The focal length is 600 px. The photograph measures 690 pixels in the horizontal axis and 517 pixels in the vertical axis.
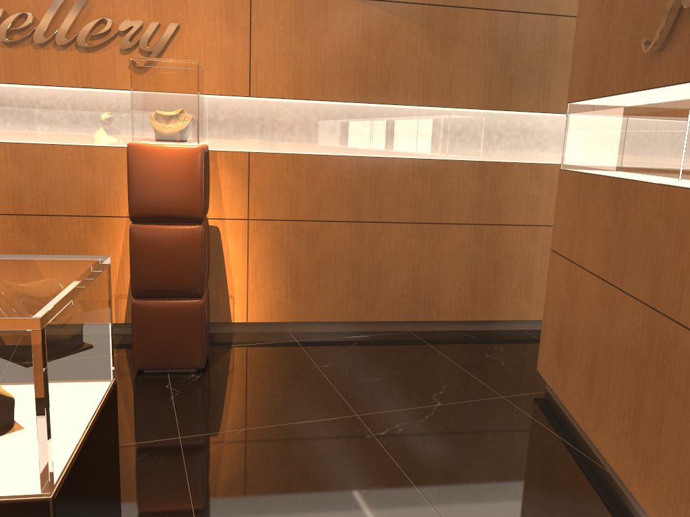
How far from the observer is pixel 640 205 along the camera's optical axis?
105 inches

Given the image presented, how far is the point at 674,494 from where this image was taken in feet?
7.51

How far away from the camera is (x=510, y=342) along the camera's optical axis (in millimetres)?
4882

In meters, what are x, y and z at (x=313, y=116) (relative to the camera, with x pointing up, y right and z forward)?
(1.08, -0.24, 4.54)

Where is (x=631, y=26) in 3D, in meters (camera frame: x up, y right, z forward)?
(1.10, 1.36, 2.84)

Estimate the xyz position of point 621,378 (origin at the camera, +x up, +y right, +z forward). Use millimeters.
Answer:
(-558, 1284, 2774)

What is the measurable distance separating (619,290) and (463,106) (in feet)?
7.66

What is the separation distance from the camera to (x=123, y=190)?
4.43 meters

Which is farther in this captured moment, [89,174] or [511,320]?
[511,320]

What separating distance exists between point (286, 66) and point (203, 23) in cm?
66

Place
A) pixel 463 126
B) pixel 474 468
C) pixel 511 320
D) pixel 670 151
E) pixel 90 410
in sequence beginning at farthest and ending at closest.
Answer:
pixel 511 320
pixel 463 126
pixel 474 468
pixel 670 151
pixel 90 410

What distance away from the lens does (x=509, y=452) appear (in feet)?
10.3

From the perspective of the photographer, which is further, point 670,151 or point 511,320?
point 511,320

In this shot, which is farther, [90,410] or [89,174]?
[89,174]

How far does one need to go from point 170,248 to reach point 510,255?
2.79m

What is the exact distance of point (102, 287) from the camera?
1.61 metres

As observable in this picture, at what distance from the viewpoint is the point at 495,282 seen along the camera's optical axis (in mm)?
5053

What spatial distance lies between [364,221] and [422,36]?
58.2 inches

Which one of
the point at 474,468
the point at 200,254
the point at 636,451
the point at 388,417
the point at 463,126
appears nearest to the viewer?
the point at 636,451

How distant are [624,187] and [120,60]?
11.2ft

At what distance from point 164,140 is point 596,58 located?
254 cm

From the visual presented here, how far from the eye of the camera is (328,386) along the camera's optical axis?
12.7ft

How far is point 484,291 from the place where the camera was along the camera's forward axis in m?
5.06
